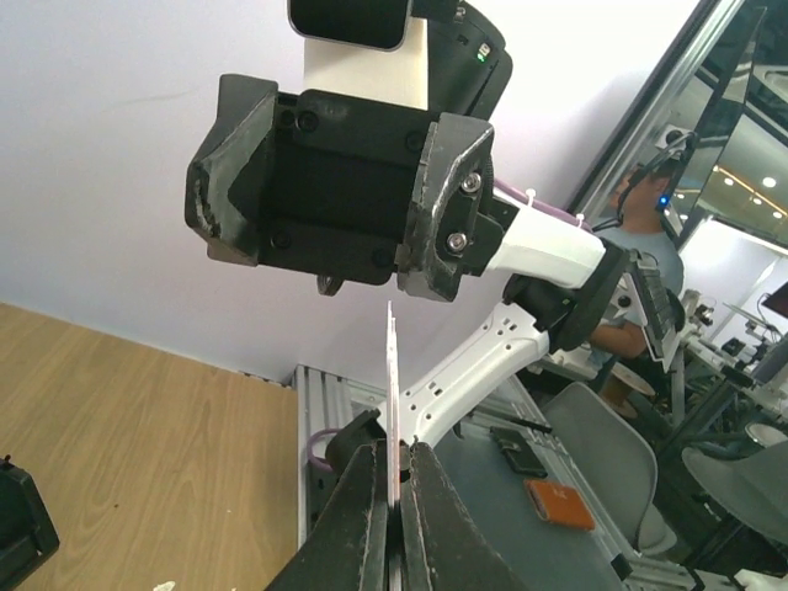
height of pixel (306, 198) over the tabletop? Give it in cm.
38.7
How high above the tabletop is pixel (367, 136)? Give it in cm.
41.8
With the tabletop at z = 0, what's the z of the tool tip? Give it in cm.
37.3
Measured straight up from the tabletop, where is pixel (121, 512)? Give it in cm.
0.0
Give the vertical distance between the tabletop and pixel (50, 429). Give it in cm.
0.0
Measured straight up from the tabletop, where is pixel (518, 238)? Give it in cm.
38.8
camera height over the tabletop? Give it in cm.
43.4
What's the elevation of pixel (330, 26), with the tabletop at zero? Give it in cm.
44.6
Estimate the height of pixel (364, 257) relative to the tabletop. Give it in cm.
37.8
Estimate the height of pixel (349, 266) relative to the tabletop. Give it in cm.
37.2
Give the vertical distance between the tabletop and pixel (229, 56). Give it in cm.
38.9
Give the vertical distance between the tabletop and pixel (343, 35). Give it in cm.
44.5
